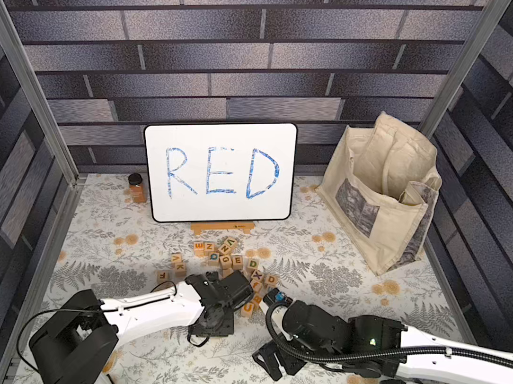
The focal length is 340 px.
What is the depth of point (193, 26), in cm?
88.4
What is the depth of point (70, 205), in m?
1.186
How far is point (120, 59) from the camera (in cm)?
94.5
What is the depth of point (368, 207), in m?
0.879
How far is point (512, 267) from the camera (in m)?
0.793
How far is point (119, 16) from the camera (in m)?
0.857
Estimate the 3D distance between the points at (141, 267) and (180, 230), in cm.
17.0
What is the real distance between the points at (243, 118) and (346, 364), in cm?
78.5
